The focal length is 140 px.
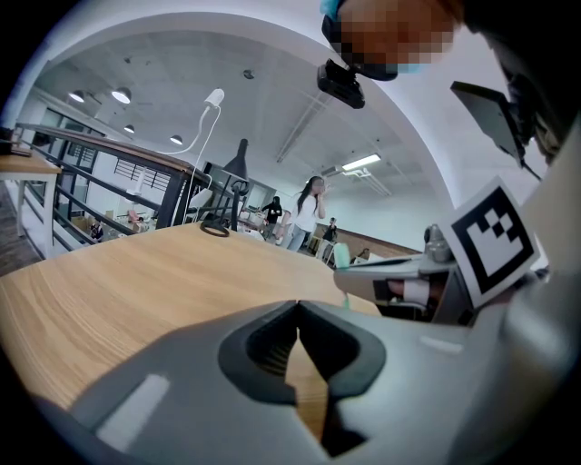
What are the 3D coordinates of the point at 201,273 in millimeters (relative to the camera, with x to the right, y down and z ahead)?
(-199, 90, 258)

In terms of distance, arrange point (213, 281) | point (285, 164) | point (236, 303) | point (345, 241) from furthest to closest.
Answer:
1. point (285, 164)
2. point (345, 241)
3. point (213, 281)
4. point (236, 303)

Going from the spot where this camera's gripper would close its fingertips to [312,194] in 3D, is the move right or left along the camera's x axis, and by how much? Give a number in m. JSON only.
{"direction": "right", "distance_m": 0.220}

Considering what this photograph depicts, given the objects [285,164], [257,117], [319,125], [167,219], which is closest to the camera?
[167,219]

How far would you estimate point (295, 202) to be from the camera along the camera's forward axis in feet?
4.997

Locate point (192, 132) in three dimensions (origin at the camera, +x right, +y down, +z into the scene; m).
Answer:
(-3.551, -3.537, 3.514)

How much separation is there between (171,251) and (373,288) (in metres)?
0.412

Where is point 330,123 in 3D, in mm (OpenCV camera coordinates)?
(876, -2529, 2604)

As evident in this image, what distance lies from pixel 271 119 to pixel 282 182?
2.474m

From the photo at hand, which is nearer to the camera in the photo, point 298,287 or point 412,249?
point 298,287

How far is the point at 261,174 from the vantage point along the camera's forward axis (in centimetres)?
509.4

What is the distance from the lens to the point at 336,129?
2.744 meters

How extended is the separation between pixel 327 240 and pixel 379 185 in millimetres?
2291

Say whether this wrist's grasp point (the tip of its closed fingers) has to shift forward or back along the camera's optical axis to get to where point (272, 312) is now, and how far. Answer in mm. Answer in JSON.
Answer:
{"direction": "back", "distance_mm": 28}

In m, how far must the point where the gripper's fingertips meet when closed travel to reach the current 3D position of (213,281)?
0.231

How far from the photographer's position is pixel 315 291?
41.0 cm

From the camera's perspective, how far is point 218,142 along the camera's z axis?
4.316 m

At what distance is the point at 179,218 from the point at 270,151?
542.5 cm

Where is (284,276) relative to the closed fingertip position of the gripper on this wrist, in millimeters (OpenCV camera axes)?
(-36, 94, 333)

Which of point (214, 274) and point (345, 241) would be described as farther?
point (345, 241)

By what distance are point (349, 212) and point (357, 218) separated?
44.9 cm

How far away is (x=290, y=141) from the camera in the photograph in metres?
3.846

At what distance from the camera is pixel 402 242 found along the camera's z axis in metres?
2.760

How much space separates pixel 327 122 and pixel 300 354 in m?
3.772

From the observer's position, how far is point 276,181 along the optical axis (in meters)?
5.289

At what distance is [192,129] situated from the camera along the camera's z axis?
345.3cm

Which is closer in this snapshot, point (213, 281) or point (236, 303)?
point (236, 303)
